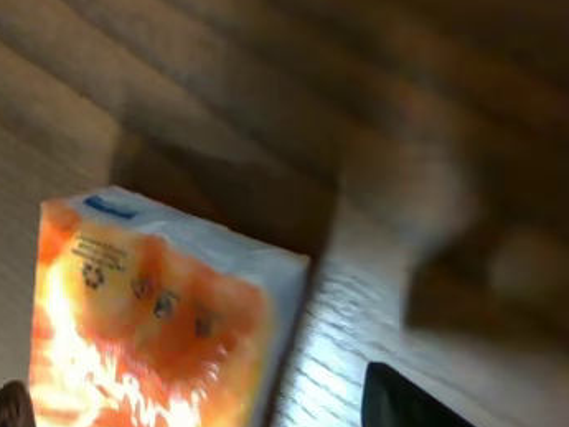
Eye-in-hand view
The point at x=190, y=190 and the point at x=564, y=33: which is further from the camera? That's the point at x=190, y=190.
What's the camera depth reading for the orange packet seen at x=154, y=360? That's 95 mm.
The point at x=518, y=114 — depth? It's roughly 99 mm from the lens.
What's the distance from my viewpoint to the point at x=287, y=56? The depth is 106 mm.
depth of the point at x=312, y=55 105 mm, roughly.
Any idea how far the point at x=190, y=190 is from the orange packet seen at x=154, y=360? Looks like 40 mm.
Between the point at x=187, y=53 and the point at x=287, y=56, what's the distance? About 22 mm.
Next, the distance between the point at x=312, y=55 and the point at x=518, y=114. ~37 mm
